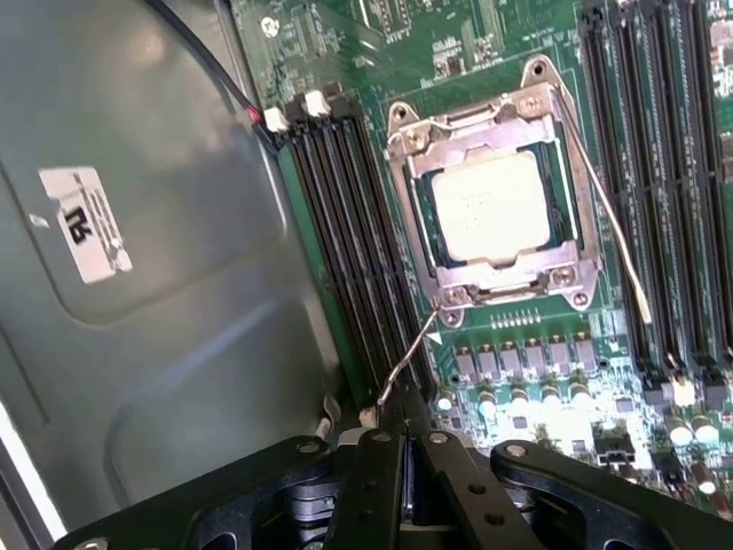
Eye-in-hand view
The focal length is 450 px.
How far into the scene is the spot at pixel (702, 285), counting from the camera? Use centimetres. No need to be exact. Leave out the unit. 17
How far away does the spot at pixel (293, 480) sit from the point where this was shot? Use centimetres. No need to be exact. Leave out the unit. 10
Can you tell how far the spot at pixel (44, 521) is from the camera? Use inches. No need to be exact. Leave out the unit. 4
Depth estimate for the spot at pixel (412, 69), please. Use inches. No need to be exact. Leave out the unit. 7
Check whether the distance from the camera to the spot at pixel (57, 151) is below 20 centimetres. Yes
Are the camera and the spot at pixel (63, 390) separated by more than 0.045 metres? Yes
